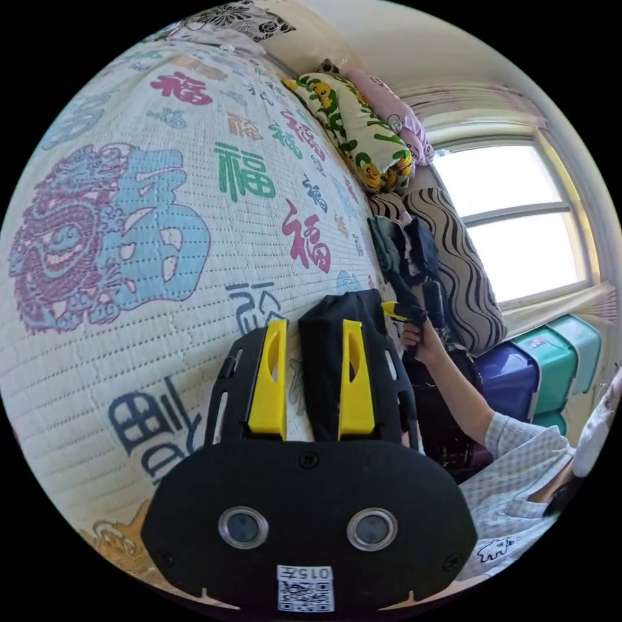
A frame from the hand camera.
[INFO] depth of the surface at 192,280: 0.120 meters.
[INFO] the surface at 292,200 camera depth: 0.249 meters.
[INFO] the surface at 296,200 depth estimate: 0.258 meters.
